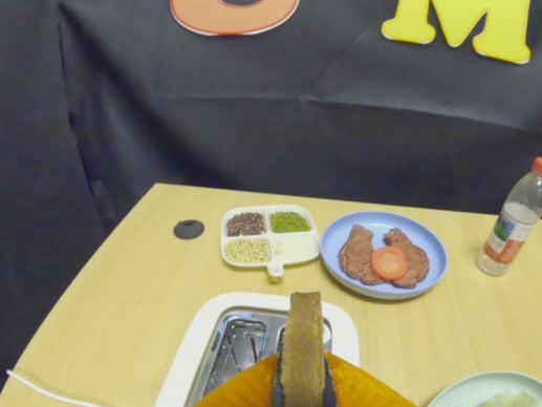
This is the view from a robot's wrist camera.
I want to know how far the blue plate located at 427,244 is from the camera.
52.9 cm
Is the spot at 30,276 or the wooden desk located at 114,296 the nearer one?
The wooden desk located at 114,296
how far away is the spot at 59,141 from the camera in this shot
67.6 cm
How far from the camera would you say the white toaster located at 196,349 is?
20.4 cm
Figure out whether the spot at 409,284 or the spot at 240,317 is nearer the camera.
The spot at 240,317
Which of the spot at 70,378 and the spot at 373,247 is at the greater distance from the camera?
The spot at 373,247
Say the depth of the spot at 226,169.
79.7 cm
